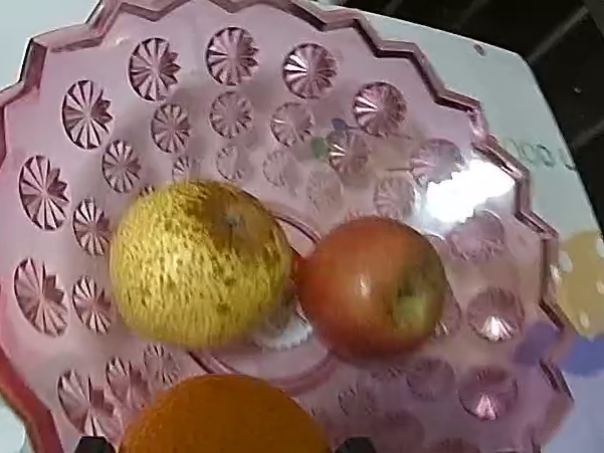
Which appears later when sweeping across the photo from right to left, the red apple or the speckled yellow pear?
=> the speckled yellow pear
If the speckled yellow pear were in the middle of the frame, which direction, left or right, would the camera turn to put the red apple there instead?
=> right
